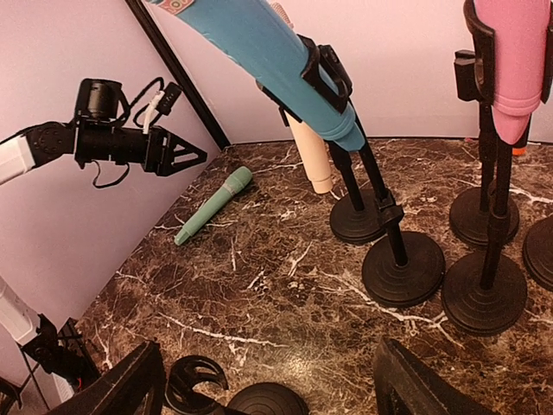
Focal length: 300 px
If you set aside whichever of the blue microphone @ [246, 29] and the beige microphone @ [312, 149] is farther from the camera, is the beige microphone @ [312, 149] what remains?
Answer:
no
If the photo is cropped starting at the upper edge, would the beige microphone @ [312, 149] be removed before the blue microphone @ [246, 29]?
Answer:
no
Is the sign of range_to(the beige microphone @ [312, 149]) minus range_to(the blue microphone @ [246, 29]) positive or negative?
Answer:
positive
